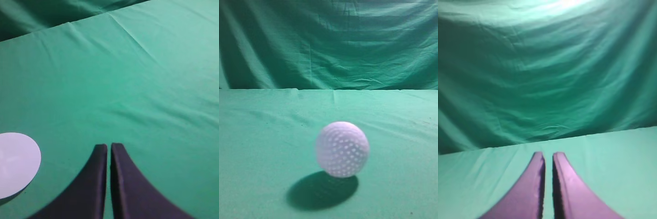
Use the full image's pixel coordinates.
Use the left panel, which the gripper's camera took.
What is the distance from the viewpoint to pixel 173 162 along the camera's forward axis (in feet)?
1.180

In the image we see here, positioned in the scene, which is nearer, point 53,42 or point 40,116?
point 40,116

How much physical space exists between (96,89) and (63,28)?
29.1 cm

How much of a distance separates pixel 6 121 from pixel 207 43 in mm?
500

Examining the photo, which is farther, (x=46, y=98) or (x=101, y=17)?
(x=101, y=17)

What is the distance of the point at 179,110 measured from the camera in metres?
0.427

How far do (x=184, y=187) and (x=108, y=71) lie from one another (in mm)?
294

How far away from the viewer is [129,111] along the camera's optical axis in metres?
0.434

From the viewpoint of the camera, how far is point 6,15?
60.6 centimetres

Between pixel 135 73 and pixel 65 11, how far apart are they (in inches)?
13.38

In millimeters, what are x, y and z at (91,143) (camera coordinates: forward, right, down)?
(392, -32, 59)

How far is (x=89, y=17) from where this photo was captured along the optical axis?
71.7cm

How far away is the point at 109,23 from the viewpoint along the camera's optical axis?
0.660 m

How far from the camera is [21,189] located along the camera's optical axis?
34.2cm

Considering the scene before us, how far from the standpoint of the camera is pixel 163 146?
380mm

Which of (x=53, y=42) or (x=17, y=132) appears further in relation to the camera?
(x=53, y=42)

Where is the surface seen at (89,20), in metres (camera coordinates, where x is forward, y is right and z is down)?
(0.682, -0.060, -0.274)
